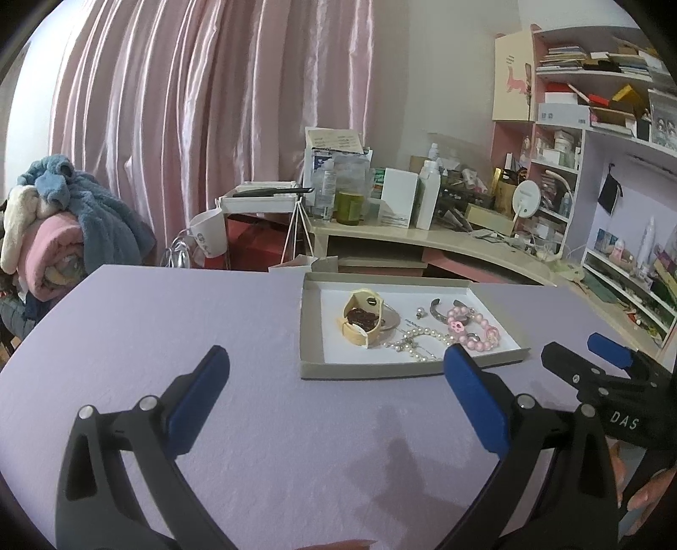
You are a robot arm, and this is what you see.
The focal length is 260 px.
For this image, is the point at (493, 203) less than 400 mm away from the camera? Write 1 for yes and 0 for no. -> 0
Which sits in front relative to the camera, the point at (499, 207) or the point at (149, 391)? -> the point at (149, 391)
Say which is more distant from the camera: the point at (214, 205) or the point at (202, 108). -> the point at (214, 205)
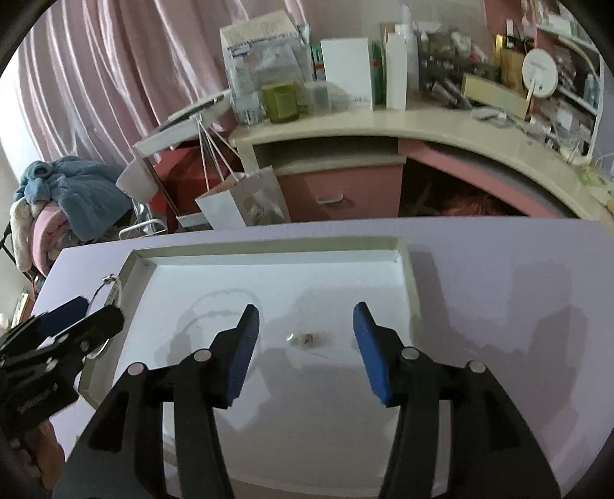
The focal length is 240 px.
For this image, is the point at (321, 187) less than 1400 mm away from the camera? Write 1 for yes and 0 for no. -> 1
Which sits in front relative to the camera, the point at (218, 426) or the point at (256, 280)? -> the point at (218, 426)
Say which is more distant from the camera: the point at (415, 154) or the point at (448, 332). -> the point at (415, 154)
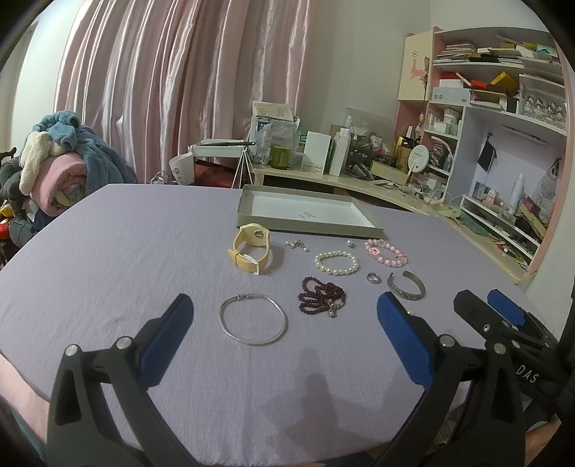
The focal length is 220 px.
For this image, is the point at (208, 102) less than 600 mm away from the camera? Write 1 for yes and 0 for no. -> 0
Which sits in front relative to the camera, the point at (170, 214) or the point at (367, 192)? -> the point at (170, 214)
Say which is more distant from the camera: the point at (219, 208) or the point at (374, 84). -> the point at (374, 84)
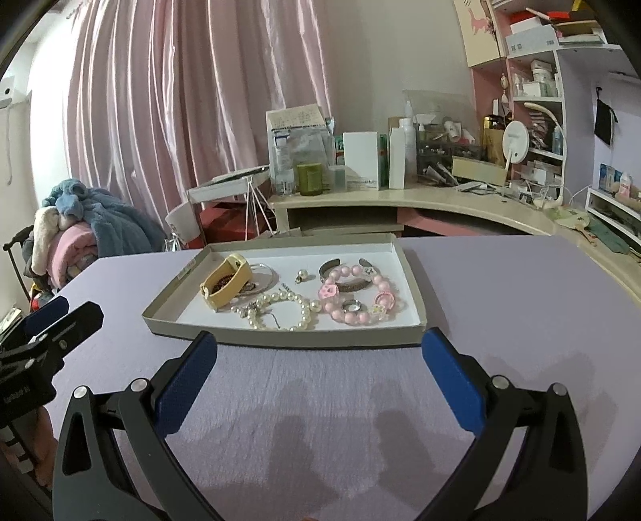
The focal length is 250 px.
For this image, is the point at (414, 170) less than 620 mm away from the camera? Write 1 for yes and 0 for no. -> 0
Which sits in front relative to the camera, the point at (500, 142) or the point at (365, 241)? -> the point at (365, 241)
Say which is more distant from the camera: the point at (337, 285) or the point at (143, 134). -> the point at (143, 134)
